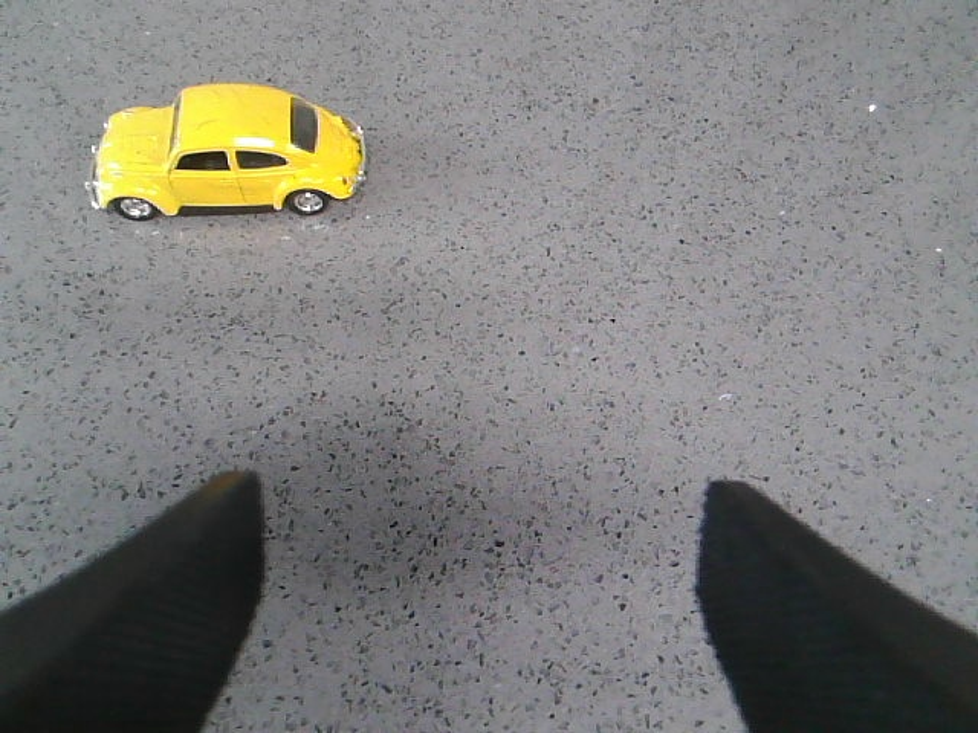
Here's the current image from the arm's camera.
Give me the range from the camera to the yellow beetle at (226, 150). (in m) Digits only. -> 0.292
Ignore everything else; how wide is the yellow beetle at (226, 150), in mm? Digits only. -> 48
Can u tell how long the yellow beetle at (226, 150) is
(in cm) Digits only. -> 10.6
